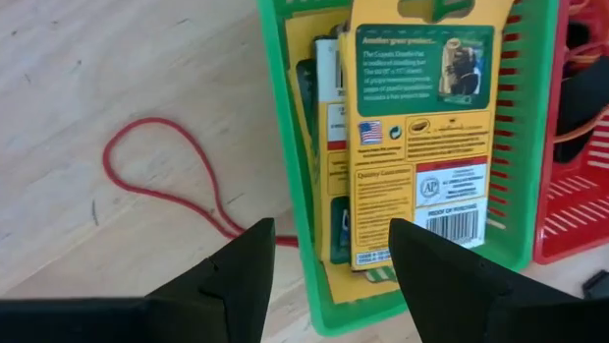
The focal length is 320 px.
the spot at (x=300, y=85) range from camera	5.2 inches.
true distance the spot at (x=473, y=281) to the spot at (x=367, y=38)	3.5 inches.
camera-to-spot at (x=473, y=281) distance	2.5 inches.
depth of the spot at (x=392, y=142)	5.0 inches.
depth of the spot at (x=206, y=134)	6.1 inches.
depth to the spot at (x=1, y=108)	5.1 inches.
